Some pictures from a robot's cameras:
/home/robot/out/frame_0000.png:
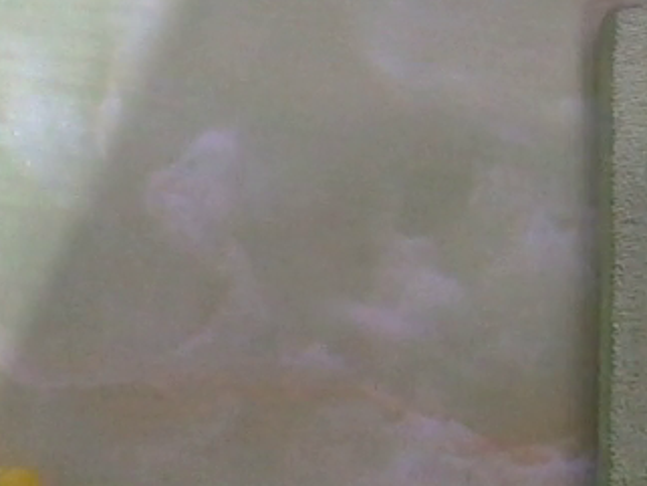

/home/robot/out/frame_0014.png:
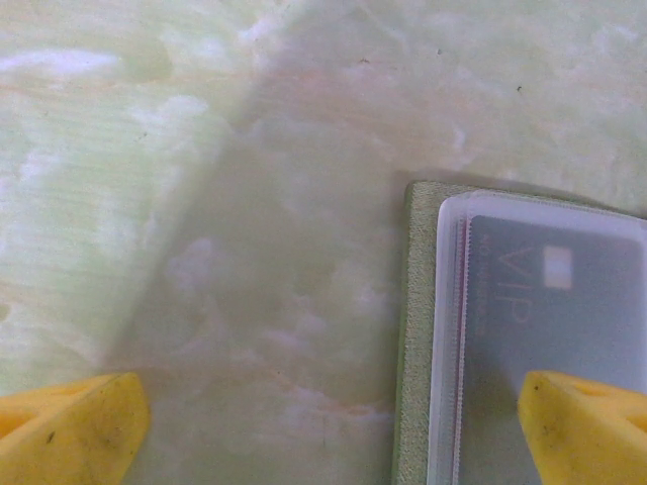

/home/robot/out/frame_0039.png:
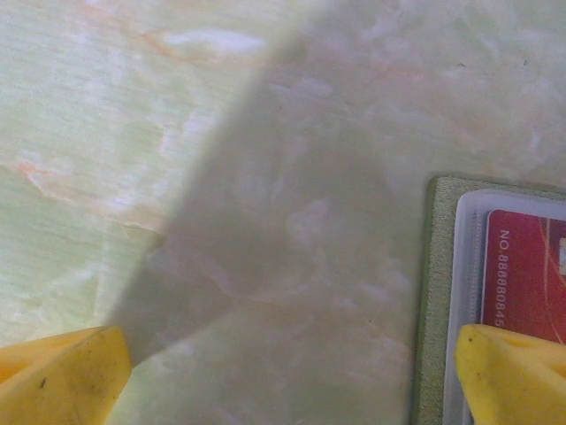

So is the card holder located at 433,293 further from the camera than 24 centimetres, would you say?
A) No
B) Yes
A
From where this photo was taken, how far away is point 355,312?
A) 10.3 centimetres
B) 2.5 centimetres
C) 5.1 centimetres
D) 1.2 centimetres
A
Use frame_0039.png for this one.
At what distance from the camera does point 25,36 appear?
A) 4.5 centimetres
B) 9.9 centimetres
B
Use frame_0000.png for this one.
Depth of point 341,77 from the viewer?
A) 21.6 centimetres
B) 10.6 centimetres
B
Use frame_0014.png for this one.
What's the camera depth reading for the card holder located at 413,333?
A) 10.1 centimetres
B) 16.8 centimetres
A
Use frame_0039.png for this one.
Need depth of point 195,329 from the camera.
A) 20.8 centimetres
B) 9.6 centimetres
B
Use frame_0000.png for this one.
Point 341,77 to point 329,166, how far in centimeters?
1.2 centimetres.
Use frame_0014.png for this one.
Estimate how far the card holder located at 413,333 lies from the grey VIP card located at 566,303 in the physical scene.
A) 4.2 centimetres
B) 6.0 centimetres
A
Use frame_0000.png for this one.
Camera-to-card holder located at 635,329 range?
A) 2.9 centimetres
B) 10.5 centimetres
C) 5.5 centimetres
B
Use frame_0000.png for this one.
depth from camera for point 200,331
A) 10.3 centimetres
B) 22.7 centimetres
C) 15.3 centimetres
A
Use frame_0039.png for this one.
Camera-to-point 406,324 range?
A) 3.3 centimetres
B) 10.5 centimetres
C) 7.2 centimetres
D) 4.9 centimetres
B
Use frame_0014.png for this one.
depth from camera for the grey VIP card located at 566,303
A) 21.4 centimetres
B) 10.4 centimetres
B
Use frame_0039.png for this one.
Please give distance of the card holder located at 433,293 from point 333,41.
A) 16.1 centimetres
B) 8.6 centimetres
B
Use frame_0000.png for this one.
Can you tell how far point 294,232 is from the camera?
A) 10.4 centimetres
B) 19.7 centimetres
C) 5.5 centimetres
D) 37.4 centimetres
A
